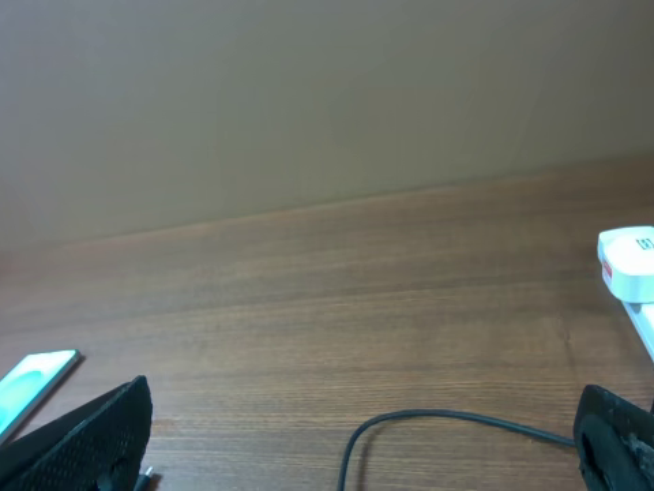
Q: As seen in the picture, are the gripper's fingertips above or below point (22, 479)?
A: above
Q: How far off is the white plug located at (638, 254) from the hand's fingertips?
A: 275 millimetres
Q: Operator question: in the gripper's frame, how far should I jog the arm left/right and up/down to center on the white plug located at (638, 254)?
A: 184 millimetres to the right / 58 millimetres down
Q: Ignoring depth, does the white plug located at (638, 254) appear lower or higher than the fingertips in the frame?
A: higher
